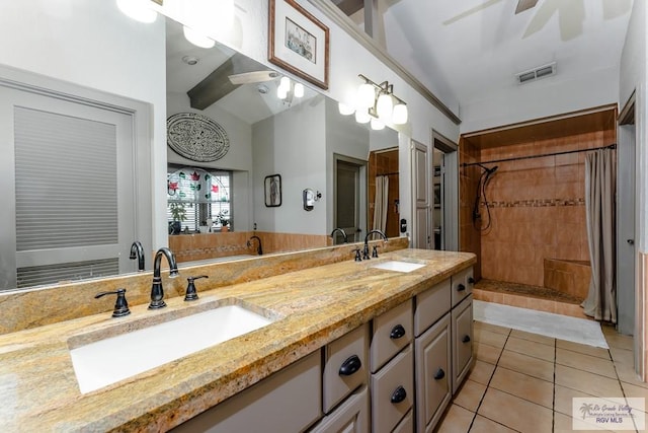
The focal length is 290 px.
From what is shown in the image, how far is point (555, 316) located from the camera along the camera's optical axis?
3.04 metres

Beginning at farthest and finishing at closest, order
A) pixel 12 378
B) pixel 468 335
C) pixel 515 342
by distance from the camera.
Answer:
pixel 515 342 > pixel 468 335 > pixel 12 378

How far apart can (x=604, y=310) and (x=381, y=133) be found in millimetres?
2884

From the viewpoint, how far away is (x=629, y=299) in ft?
8.52

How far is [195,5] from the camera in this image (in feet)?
3.65

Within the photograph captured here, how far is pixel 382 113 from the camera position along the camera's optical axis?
220 cm

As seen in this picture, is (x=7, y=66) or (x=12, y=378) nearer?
(x=12, y=378)

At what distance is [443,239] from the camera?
11.7ft

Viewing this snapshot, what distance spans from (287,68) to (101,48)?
795 mm

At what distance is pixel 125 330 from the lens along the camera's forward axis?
789 mm

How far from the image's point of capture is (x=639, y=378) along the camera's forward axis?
1.90m

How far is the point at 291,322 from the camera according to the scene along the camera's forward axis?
0.77m

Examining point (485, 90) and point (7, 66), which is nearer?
point (7, 66)

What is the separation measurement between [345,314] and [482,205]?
4266 mm

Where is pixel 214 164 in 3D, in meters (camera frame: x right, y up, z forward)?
(-0.47, 0.22, 1.22)

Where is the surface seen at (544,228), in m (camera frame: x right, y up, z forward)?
(3.01, -0.17, 3.91)

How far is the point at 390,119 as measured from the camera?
2.30 meters

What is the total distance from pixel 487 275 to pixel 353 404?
418 cm

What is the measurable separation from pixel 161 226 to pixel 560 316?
382 centimetres

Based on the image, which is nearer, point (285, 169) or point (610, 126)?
point (285, 169)

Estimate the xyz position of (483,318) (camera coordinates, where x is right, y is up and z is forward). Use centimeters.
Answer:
(168, -108, 302)

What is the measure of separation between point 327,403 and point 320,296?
0.33 metres

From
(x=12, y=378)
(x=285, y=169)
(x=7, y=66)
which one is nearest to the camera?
(x=12, y=378)
